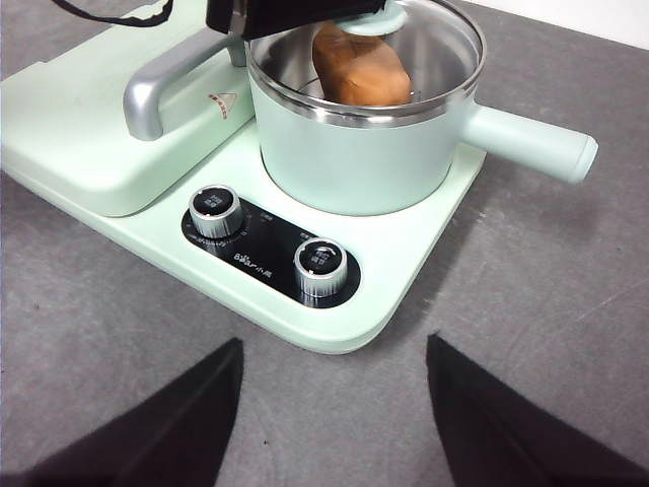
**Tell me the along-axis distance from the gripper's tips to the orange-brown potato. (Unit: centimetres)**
22.1

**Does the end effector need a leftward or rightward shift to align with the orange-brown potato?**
right

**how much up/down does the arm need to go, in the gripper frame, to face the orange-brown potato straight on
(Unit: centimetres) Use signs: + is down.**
-7.1

